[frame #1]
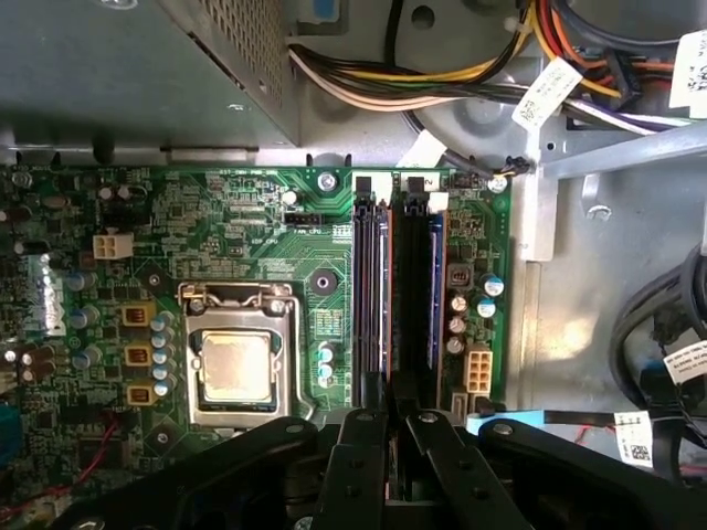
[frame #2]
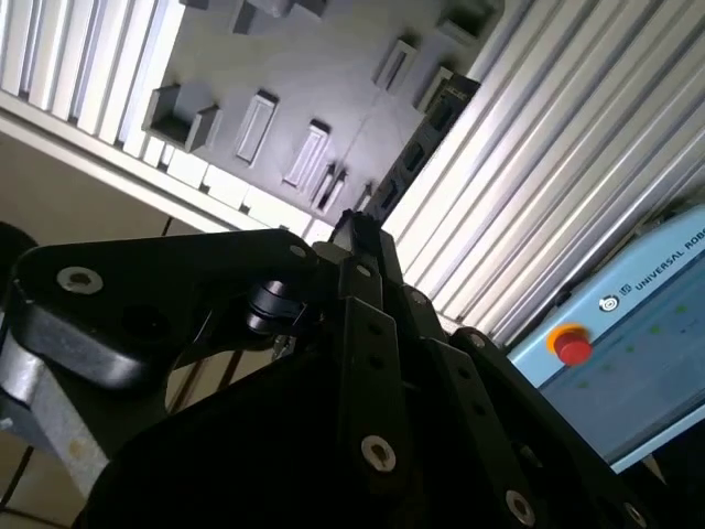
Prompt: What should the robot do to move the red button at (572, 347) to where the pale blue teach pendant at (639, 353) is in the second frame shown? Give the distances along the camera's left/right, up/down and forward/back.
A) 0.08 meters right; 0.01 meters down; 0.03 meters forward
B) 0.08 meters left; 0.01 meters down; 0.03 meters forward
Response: A

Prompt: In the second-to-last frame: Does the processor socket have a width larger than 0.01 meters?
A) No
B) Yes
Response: B

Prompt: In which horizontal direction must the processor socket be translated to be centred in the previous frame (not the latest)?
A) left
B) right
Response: B

